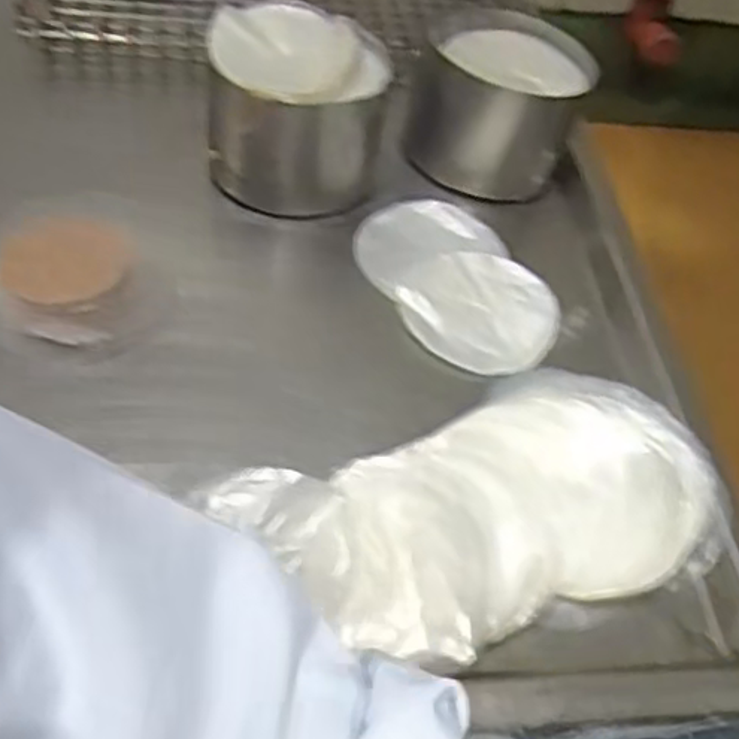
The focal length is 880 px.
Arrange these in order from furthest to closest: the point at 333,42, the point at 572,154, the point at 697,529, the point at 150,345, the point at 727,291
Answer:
the point at 727,291 > the point at 572,154 > the point at 333,42 > the point at 150,345 > the point at 697,529

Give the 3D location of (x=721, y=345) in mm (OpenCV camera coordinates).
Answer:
(764, -52, 1916)

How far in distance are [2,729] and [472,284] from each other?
0.518 m

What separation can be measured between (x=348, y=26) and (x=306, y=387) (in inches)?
12.00

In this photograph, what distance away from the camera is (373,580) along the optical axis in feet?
1.675

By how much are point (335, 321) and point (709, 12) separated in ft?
7.741

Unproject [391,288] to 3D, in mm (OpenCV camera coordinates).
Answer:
(17, -62, 681)

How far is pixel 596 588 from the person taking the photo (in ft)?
1.737

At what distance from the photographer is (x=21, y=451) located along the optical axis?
0.256 meters

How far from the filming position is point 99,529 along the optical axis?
10.13 inches

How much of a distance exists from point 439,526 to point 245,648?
0.262 meters

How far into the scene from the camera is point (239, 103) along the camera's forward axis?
0.658 meters

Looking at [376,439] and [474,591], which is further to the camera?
[376,439]

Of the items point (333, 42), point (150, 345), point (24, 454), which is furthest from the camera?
point (333, 42)

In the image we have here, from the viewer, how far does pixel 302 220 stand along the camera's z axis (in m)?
0.721

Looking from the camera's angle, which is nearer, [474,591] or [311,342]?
[474,591]

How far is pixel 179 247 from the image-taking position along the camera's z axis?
0.683m

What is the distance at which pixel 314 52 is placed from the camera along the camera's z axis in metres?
0.687

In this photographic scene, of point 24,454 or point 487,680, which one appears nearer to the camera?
point 24,454

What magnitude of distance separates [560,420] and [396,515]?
124mm

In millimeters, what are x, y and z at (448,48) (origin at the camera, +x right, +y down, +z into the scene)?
(66, -269, 736)

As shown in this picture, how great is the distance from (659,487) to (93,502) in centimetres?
39.8

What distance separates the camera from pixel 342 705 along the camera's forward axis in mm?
297
